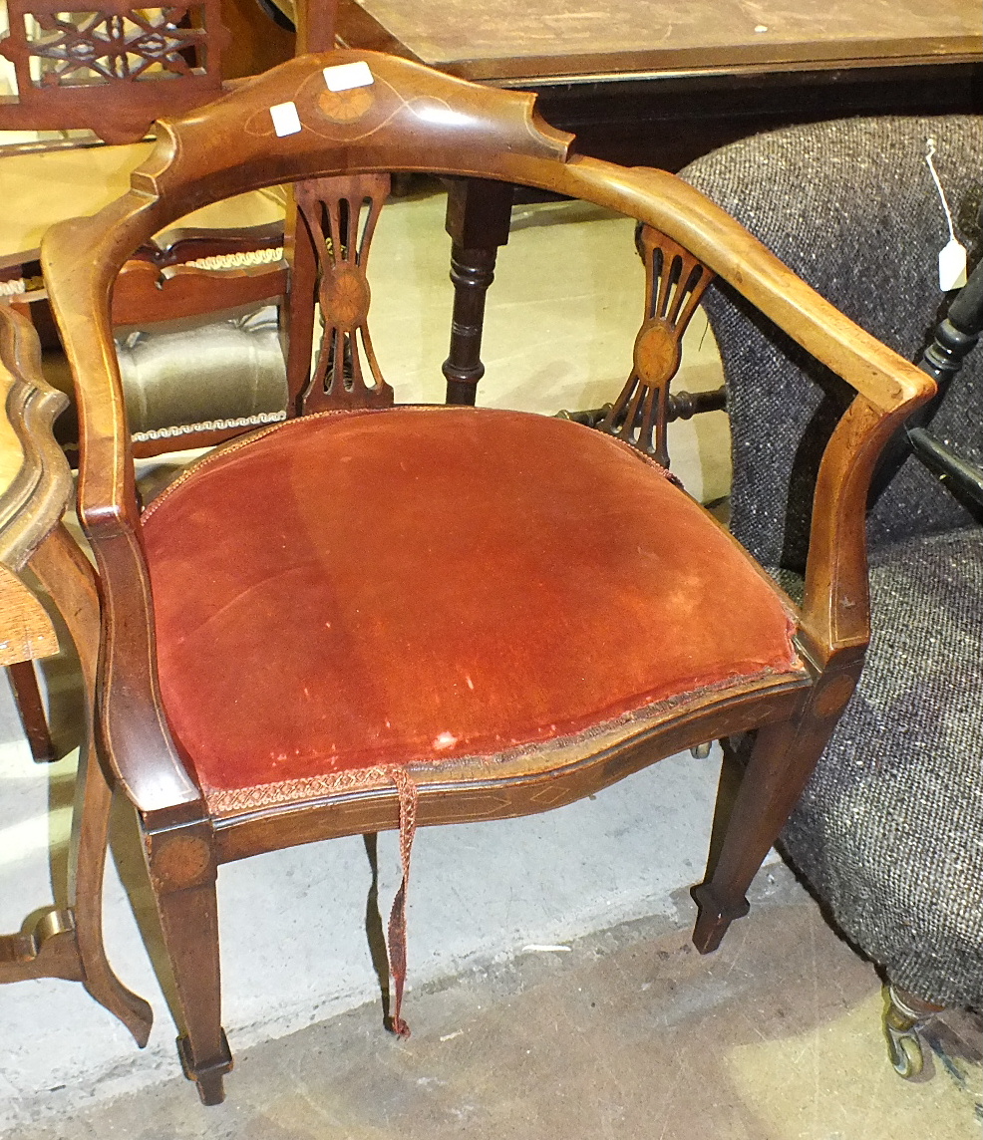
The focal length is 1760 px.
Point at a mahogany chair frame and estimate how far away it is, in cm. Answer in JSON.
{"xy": [513, 785], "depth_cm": 132.1}
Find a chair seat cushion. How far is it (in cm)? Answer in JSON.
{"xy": [436, 594], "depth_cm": 137.0}
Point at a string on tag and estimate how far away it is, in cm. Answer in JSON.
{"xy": [953, 244], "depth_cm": 155.9}
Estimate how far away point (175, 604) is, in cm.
134.9
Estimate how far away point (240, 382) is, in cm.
175.1
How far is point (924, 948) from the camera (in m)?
1.48
